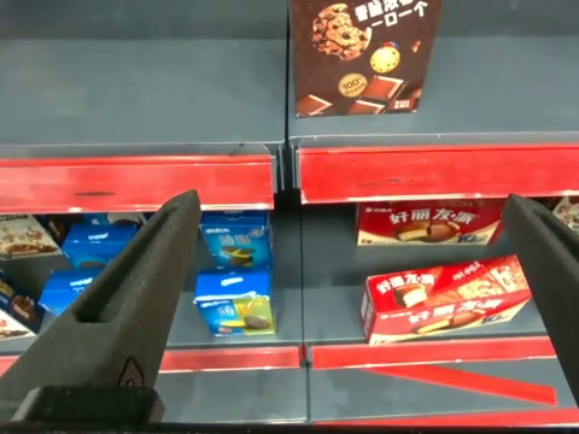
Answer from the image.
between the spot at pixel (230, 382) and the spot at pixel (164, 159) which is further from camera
The spot at pixel (230, 382).

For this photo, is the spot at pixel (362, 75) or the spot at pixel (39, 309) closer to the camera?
The spot at pixel (362, 75).

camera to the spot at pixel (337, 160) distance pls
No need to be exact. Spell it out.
Twenty-nine centimetres.

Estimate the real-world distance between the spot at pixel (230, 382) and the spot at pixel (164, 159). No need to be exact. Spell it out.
Seventy-four centimetres.

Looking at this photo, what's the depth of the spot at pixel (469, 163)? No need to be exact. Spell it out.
Twenty-nine centimetres.

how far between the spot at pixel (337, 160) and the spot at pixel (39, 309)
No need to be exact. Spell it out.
Fifty-seven centimetres.

